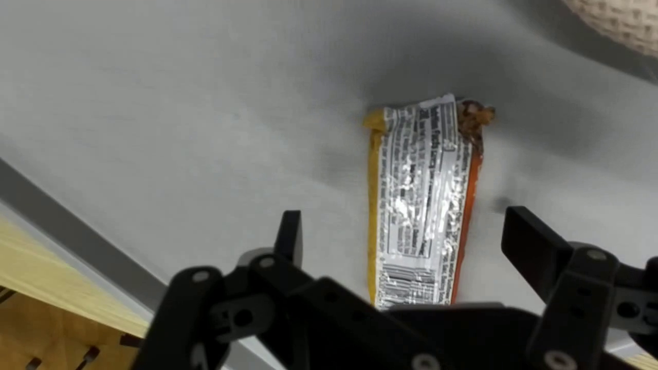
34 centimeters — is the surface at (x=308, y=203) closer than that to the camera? yes
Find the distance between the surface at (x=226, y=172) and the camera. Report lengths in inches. The camera is 7.6 inches from the surface at (x=226, y=172).
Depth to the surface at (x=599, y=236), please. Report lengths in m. About 0.168 meters from the camera.
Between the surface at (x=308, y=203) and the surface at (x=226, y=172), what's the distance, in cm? Close to 4.5 centimeters.
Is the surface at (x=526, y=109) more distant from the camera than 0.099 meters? yes
